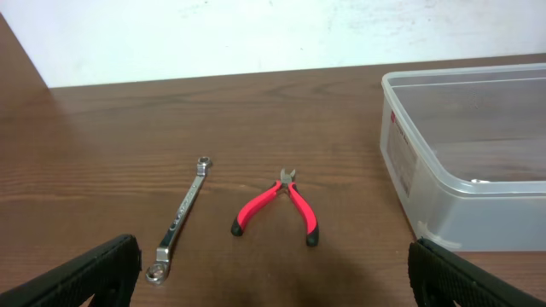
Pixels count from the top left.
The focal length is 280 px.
Checking: how far is the spot at pixel 275,258 from my camera right now, in cm? 26.3
Can you measure the spot at pixel 390,206 to the spot at pixel 403,151, in cm? 6.9
How much distance separates the camera from the spot at pixel 92,182, in cm? 36.6
How much is the distance from the spot at pixel 212,65 to the spot at pixel 275,258, in cm? 46.1
Next, the distance between the spot at pixel 92,182 and the spot at pixel 191,72. Use cm. 32.8
Tell me if the spot at pixel 212,65 is nearer to the camera than 100cm. Yes.
How far from the camera would you say the spot at pixel 322,79 is, in cm? 55.4
Would you say the spot at pixel 390,206 or the spot at pixel 191,72 is farther from the camera? spot at pixel 191,72
